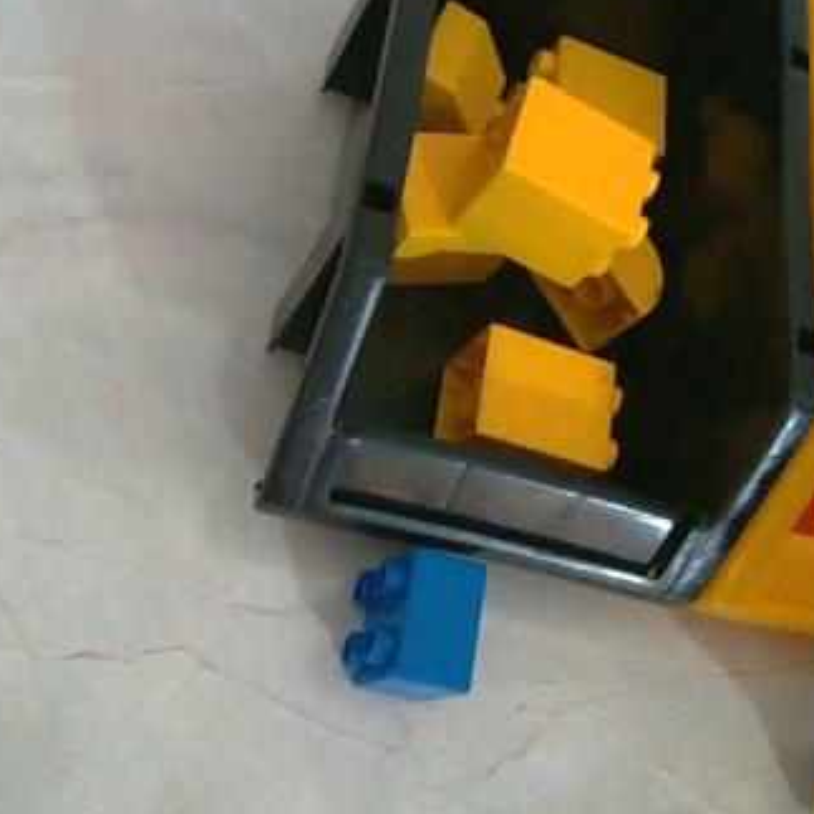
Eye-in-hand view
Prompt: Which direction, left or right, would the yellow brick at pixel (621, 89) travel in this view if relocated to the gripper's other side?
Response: Left

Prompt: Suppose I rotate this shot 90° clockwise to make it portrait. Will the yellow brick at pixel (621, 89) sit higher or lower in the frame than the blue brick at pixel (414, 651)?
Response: Lower

